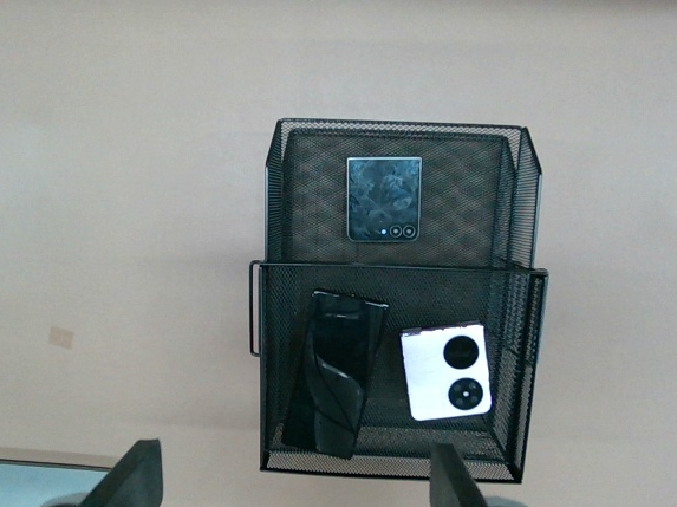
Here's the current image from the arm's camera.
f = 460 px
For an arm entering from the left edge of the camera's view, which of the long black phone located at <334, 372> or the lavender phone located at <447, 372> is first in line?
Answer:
the long black phone
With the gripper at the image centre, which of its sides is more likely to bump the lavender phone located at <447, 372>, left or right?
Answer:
right
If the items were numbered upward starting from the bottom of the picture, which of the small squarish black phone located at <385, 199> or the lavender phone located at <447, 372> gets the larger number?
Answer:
the small squarish black phone
